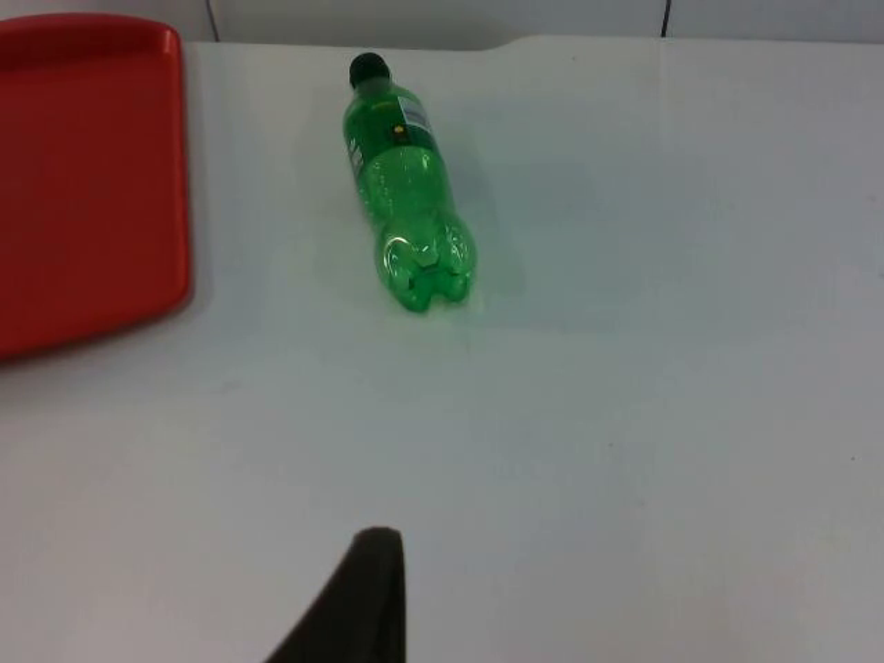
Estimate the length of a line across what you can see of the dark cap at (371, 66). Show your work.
True span: about 2.7 cm
Edges: (350, 73), (384, 63)
Span in pixels = sqrt((384 - 350)^2 + (73 - 63)^2) = 35 px
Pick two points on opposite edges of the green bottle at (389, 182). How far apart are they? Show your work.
True span: about 5.7 cm
Edges: (359, 190), (445, 169)
Span in pixels = sqrt((445 - 359)^2 + (190 - 169)^2) = 89 px
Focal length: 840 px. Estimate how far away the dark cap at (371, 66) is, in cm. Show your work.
Distance = focal length * true span / span in pixels = 840 * 2.7 / 35 = 64.8 cm
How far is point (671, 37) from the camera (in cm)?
70.8
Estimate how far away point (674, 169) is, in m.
0.598
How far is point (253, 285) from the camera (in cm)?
54.3
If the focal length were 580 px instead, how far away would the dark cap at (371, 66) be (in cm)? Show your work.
Distance = focal length * true span / span in pixels = 580 * 2.7 / 35 = 44.7 cm
